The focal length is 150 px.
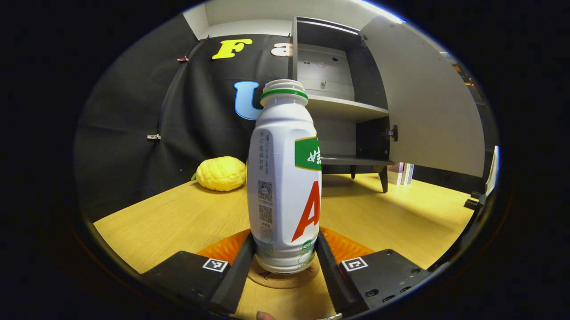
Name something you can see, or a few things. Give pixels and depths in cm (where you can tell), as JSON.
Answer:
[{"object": "round cork coaster", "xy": [267, 280]}, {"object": "table", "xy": [178, 218], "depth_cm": 22.7}, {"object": "white bottle", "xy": [285, 178], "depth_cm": 8.9}, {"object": "bumpy yellow fruit", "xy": [221, 173], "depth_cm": 40.8}, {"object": "cabinet leg", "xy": [384, 177], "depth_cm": 41.3}]

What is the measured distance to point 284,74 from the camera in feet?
2.610

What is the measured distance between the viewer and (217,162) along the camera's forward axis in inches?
16.82

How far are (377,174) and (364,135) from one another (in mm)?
352

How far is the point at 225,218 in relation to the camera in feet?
0.904

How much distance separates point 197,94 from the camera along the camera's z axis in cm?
69.8

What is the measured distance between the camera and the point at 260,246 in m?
0.103

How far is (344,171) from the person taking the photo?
76.3 cm

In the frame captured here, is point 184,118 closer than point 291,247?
No

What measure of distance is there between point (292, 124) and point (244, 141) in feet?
2.440

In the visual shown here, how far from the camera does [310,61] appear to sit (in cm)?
62.0

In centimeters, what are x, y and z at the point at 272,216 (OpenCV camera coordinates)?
(-0.8, 4.3, 9.2)

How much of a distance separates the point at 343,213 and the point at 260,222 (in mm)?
284

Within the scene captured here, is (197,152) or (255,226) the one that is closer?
(255,226)

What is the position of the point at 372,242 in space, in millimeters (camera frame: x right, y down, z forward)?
(160, 167, 183)

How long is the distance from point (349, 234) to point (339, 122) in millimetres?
579

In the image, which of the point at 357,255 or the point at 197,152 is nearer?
the point at 357,255

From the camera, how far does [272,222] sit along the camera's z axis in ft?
0.305
